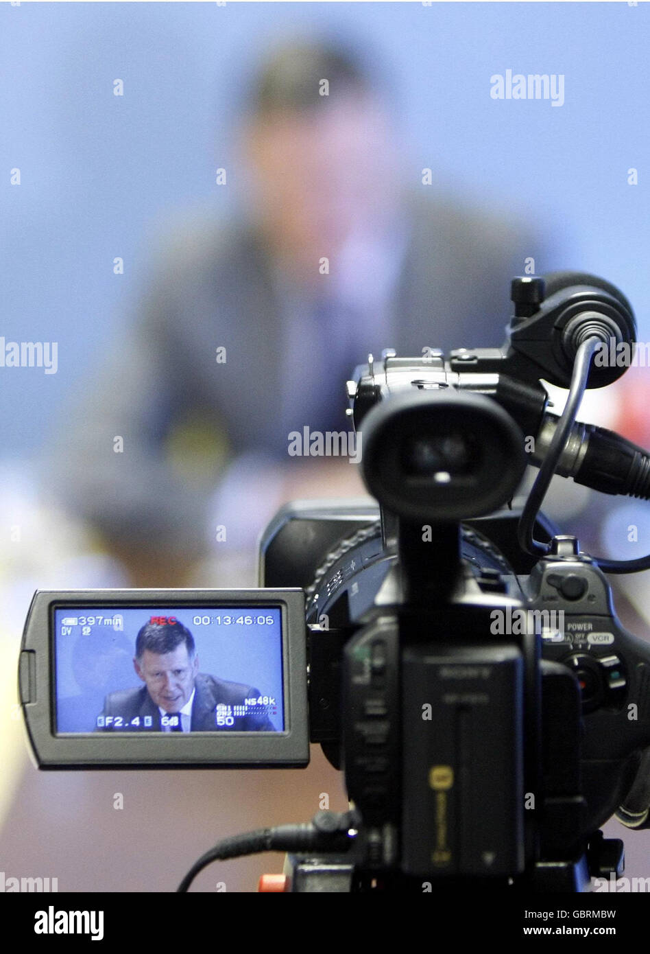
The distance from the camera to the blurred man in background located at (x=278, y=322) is 1.89 m.
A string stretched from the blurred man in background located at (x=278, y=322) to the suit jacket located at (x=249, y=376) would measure 0.07 m.
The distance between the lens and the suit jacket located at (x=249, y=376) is 1.89 m.
